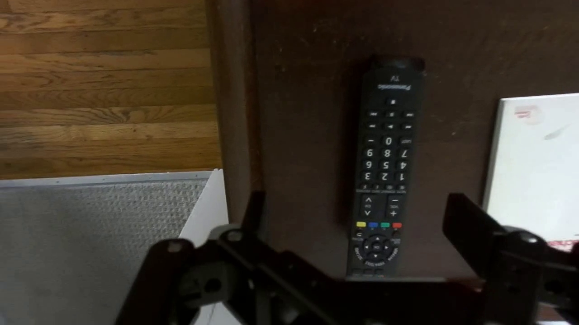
Pixel (x=111, y=66) lies at roughly 95.5 cm from the camera.
Behind pixel (x=529, y=282), at a greater camera distance, sits pixel (x=118, y=39), by 83.8 cm.
Along the camera's viewing axis, pixel (x=294, y=192) is 34.3 cm out.
